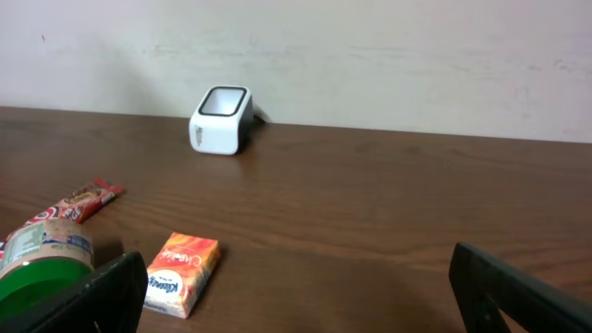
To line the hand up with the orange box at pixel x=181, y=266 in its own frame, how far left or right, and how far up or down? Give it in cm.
Shift 10.3 cm left and 12.7 cm down.

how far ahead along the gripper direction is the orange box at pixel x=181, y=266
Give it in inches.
5.4 in ahead.

